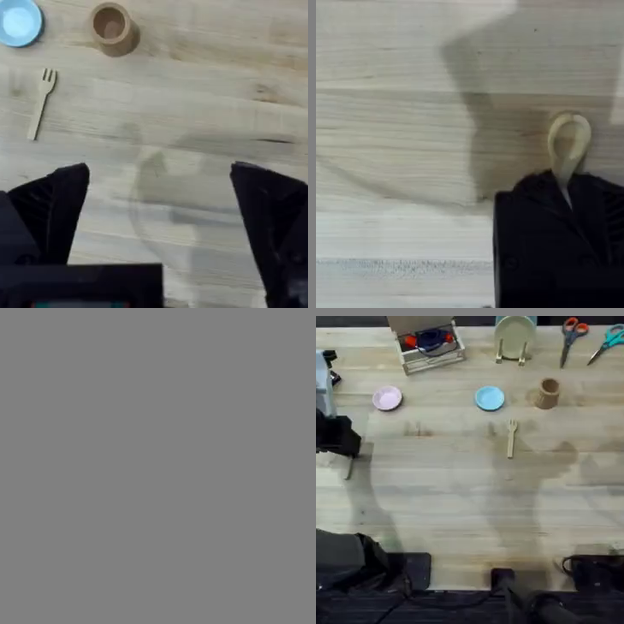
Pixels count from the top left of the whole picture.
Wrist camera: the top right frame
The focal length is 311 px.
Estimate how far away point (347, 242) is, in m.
0.236
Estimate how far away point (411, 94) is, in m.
0.179
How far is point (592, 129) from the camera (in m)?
0.191
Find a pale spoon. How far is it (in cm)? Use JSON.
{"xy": [568, 146], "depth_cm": 19.5}
